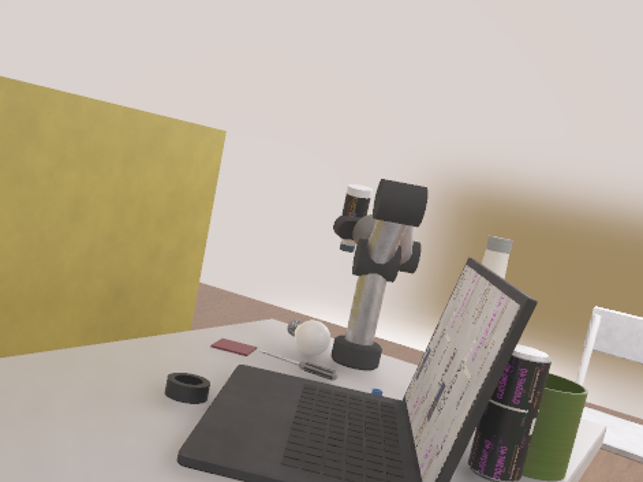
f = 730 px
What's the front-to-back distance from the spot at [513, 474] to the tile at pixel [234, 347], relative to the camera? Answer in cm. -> ~29.6 cm
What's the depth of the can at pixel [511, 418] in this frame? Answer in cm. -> ~72.9 cm
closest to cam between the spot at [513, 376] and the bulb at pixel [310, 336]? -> the spot at [513, 376]
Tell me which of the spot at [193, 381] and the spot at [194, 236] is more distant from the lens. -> the spot at [194, 236]
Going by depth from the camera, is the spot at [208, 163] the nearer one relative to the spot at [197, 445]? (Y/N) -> N
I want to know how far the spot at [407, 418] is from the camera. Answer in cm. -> ~83.4 cm
